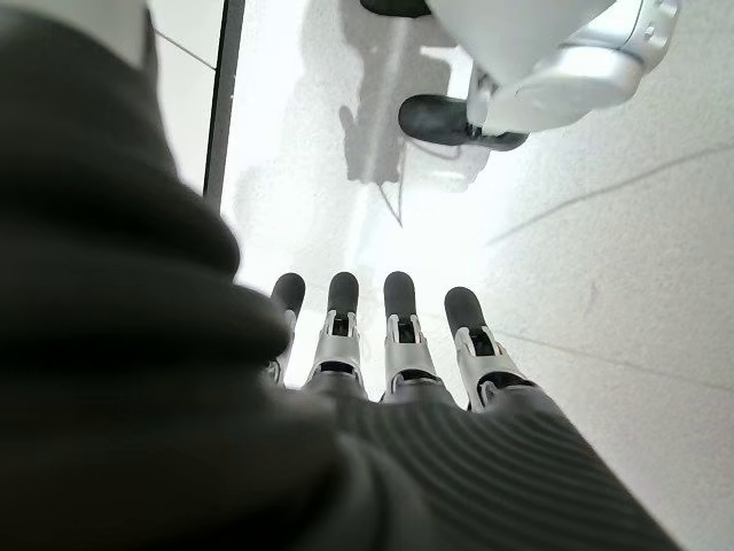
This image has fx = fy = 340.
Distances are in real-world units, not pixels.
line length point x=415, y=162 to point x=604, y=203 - 282 millimeters
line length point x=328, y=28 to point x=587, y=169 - 442 millimeters
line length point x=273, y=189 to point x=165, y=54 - 242 millimeters
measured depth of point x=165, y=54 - 383 millimeters
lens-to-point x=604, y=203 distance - 501 millimeters
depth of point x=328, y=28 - 525 millimeters
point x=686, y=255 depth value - 488 millimeters
